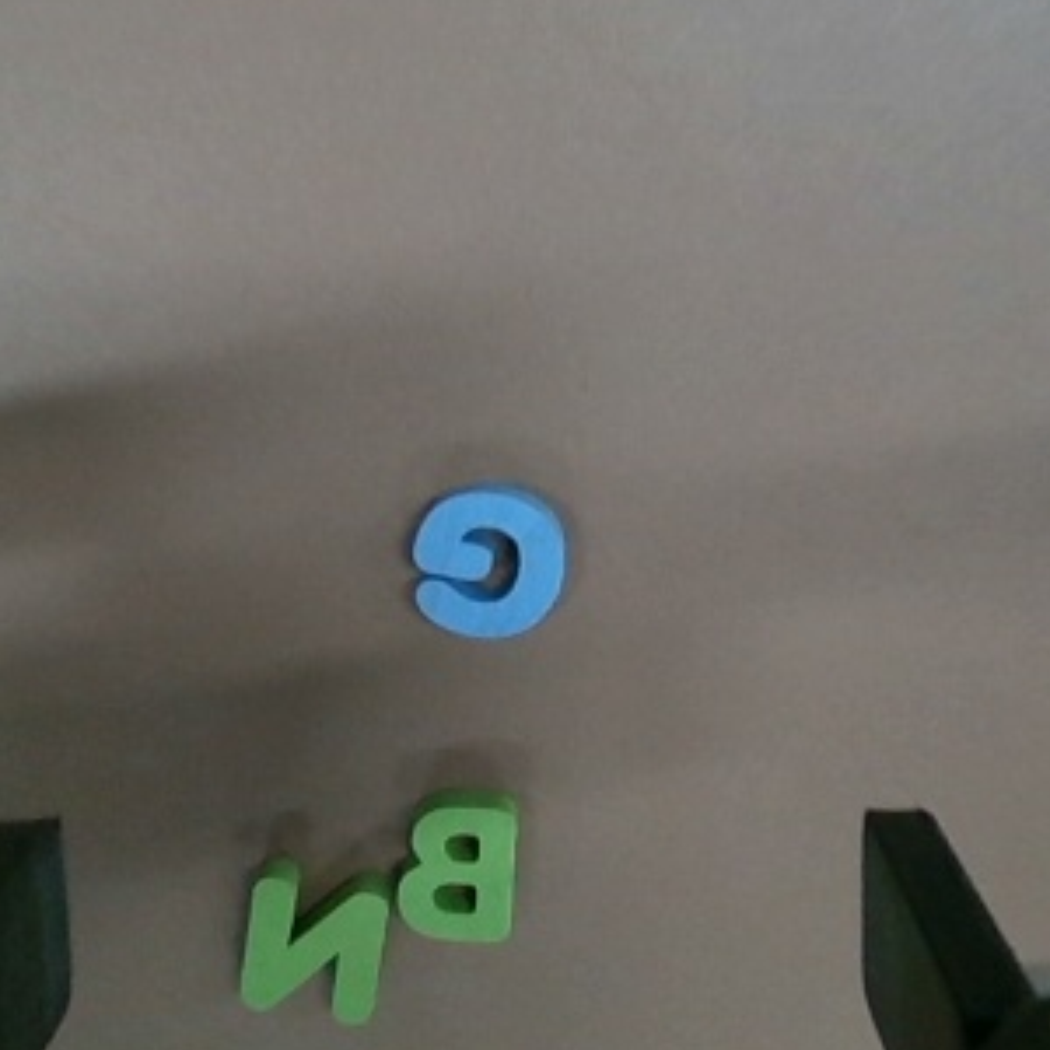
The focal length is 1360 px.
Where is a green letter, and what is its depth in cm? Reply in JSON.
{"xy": [456, 894], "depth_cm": 29.8}
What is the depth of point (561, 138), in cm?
27.5
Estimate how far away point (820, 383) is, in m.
0.282
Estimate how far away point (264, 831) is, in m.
0.297
